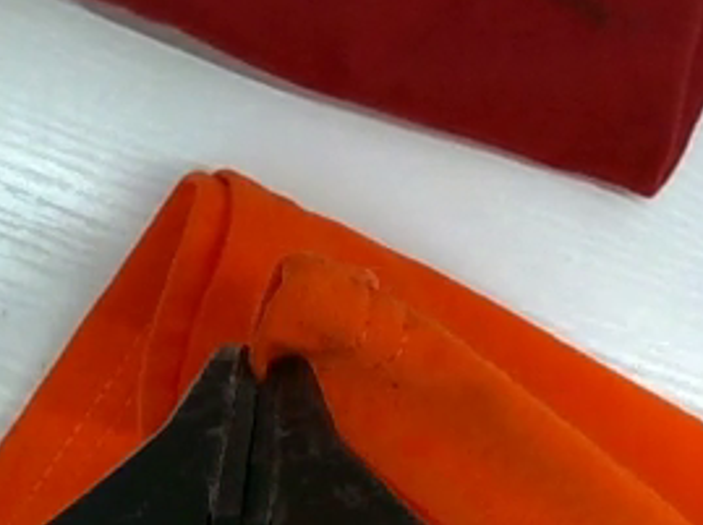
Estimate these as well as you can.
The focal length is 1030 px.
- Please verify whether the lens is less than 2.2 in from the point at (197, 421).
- no
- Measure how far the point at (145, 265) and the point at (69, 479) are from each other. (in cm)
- I'd say 4.8 cm.
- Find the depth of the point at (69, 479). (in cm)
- About 21.5 cm from the camera.
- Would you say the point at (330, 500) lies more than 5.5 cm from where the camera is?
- yes
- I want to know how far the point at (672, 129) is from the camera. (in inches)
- The depth is 9.3 in.
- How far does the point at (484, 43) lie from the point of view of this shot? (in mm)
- I'd say 227 mm.
